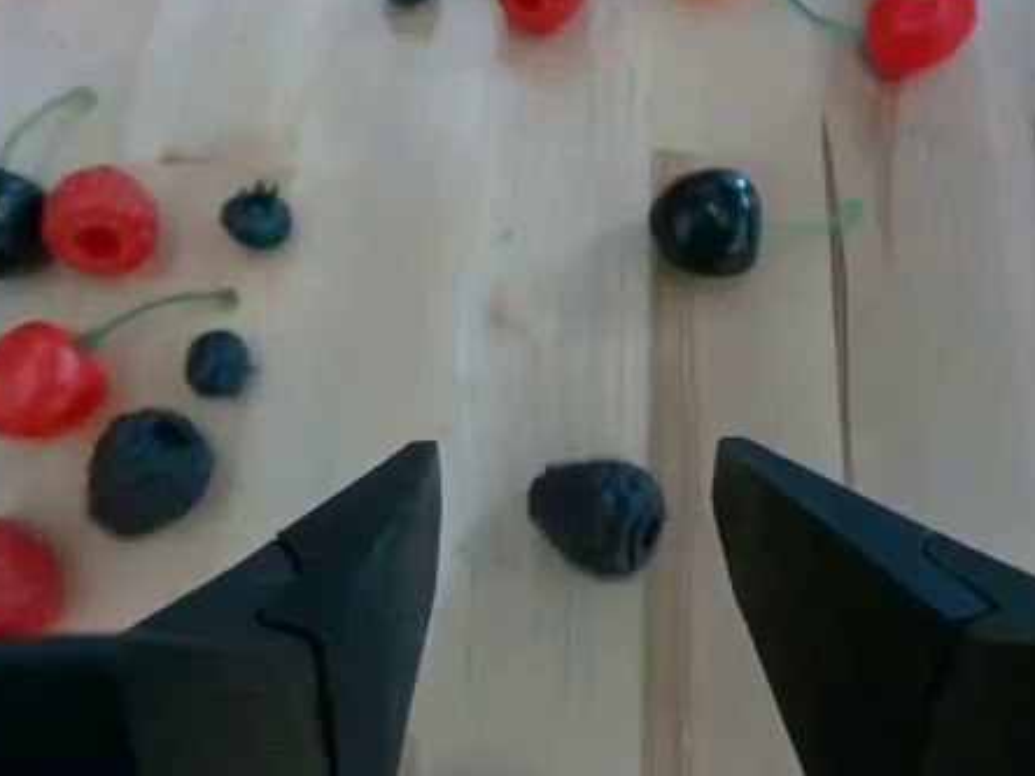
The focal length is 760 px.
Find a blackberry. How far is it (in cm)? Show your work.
Pixel: (597, 516)
Edges: (532, 519), (663, 519)
Apparent size = 663 - 532 = 131 px
Actual size ~ 2.6 cm
Depth = focal length * actual size / apparent size = 760 * 2.6 / 131 = 15.1 cm
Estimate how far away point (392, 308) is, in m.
0.173
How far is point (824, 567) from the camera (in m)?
0.081
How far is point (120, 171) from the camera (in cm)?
18.1
